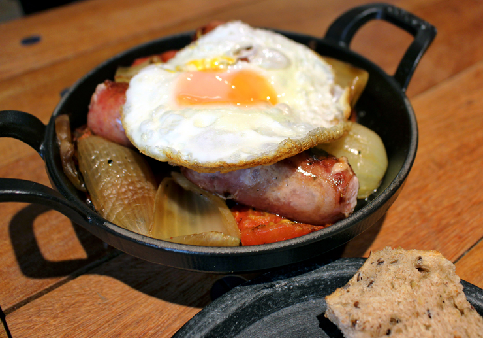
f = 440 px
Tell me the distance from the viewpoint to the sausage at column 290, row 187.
199 millimetres
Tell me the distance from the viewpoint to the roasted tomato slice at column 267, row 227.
194 millimetres
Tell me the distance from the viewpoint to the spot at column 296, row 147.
185 millimetres
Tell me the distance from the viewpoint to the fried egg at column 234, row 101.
213 millimetres
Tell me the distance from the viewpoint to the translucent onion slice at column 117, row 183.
202 millimetres
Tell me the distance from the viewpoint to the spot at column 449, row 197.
240 millimetres
